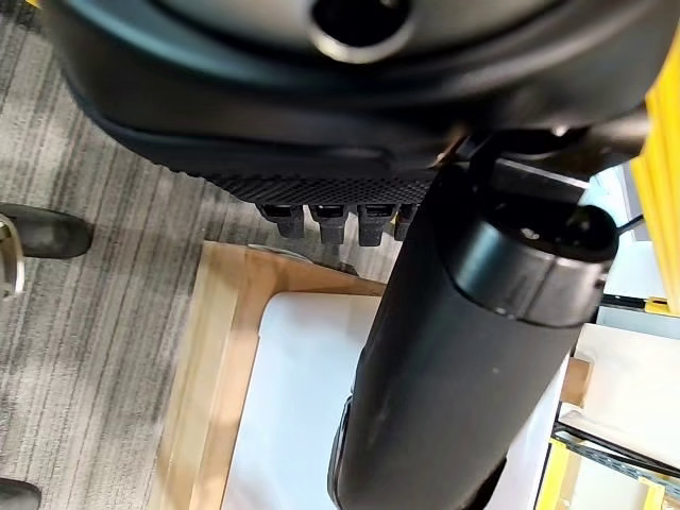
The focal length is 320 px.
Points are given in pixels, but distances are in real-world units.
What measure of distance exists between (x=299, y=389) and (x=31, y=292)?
0.404 meters

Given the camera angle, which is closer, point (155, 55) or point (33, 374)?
point (155, 55)

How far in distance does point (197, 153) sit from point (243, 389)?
481 mm

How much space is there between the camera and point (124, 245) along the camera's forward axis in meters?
0.505

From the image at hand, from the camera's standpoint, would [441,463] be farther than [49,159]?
No

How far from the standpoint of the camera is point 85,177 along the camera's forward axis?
0.463 meters

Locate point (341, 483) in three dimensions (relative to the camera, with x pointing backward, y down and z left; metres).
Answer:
(-0.102, 0.068, 0.005)

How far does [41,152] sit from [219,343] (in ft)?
1.161

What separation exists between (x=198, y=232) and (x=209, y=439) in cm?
33.3

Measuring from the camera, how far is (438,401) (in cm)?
7.4

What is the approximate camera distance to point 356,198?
107mm

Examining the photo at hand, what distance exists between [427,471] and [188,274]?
578 mm

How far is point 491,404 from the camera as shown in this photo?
7.2cm

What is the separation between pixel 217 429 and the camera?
476 mm

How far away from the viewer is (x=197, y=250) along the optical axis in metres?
0.572

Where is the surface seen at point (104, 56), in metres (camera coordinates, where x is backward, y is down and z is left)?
(-0.043, -0.029, 0.034)

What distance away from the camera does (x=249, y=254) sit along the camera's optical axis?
0.483 m

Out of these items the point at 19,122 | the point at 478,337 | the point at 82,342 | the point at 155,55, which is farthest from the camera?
the point at 82,342

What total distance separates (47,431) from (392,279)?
0.662 m

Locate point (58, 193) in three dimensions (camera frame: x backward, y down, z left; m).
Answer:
(-0.448, -0.106, 0.417)

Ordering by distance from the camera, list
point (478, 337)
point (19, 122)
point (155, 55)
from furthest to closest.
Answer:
point (19, 122) → point (478, 337) → point (155, 55)

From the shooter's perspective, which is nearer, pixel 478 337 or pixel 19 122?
pixel 478 337

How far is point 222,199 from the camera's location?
0.585 metres
